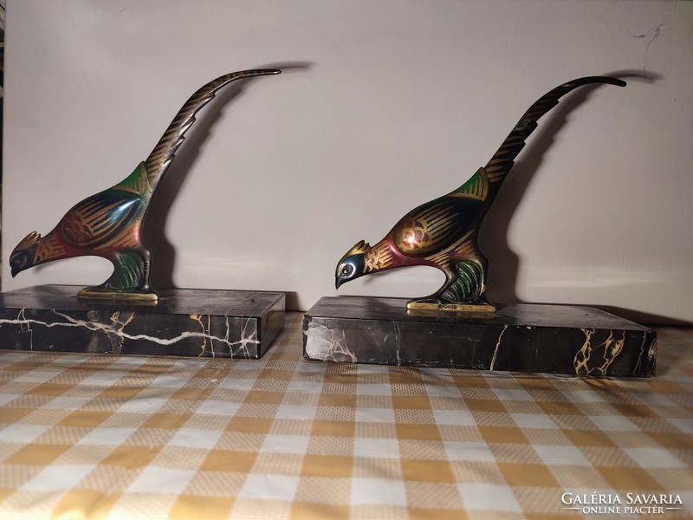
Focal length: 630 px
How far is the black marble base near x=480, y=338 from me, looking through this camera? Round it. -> 31 centimetres, roughly.
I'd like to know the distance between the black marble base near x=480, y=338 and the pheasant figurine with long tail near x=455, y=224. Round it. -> Close to 6 centimetres.
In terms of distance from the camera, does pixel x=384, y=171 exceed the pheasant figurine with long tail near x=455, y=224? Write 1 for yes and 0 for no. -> 1
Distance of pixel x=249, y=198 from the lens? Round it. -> 41 centimetres from the camera.
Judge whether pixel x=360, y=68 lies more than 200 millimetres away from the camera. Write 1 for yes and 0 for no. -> 1
